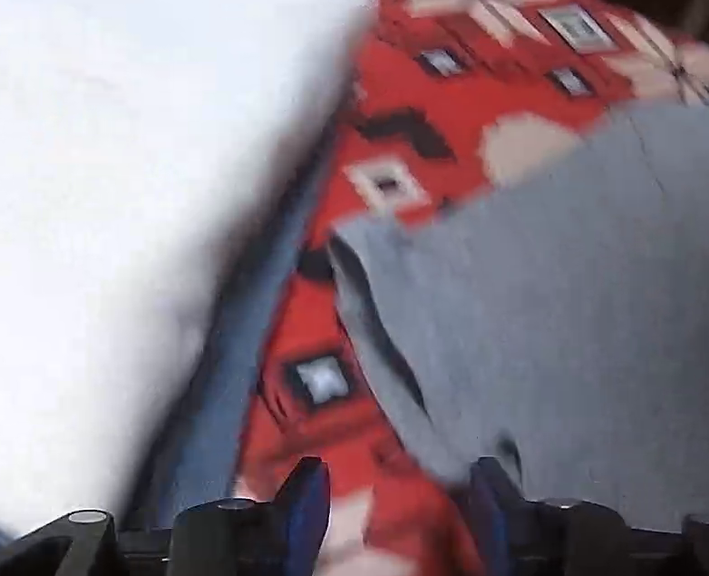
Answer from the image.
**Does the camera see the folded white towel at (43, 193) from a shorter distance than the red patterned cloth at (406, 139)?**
Yes

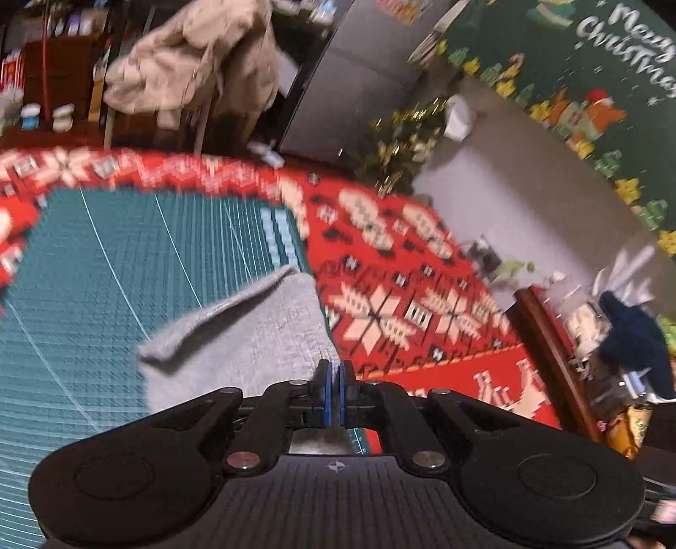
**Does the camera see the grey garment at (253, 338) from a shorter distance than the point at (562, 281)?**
Yes

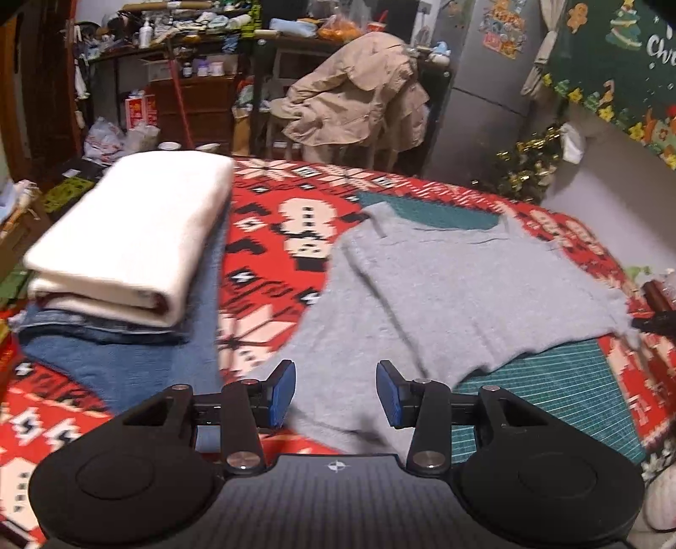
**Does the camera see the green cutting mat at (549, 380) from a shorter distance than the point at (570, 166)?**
Yes

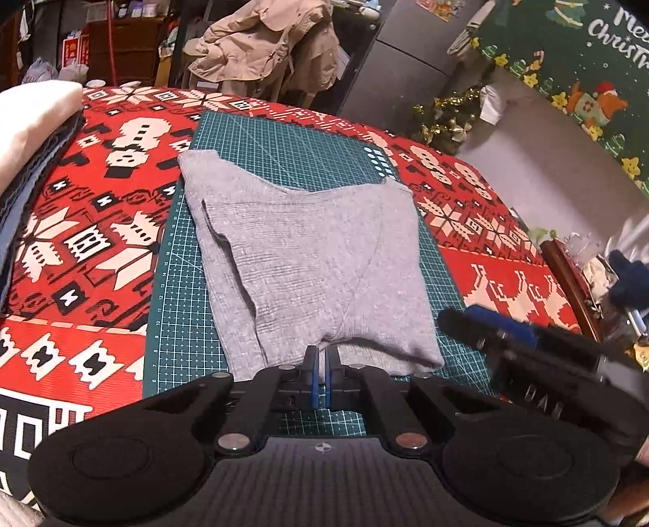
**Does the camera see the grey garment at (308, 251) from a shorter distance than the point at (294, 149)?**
Yes

